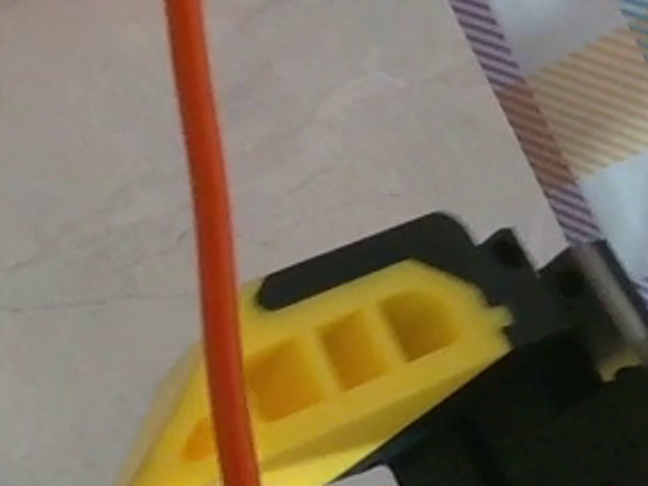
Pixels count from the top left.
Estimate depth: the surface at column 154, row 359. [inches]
14.5 in

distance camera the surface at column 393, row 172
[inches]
20.4 in

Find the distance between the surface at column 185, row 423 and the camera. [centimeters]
12.4 cm

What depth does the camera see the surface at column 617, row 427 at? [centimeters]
14.7 cm

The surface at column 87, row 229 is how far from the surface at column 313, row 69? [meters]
0.184 m

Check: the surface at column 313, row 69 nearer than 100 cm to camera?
Yes

